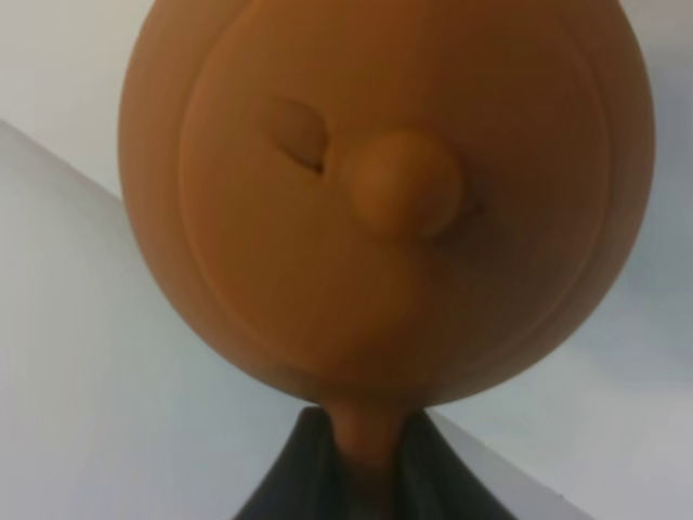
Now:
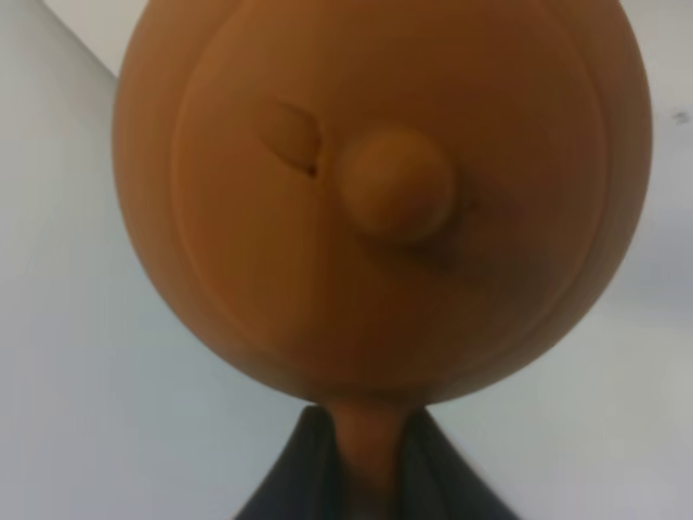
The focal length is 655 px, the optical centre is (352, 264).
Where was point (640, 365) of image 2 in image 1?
out of view
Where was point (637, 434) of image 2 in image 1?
out of view
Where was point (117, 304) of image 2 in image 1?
[247, 460]
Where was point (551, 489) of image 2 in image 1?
out of view
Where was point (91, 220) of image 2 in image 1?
[208, 380]
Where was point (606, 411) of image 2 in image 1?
out of view
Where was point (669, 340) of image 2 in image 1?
out of view
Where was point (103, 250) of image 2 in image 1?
[224, 408]
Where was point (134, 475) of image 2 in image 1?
out of view
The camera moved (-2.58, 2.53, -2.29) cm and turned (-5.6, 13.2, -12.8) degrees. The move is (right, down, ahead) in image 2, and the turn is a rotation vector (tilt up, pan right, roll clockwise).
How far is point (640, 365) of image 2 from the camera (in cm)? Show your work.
In image 1: out of view, so can't triangulate
Depth by eye ≈ 27.1 cm
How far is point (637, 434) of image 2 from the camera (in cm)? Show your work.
In image 1: out of view, so can't triangulate
Depth by eye ≈ 29.3 cm
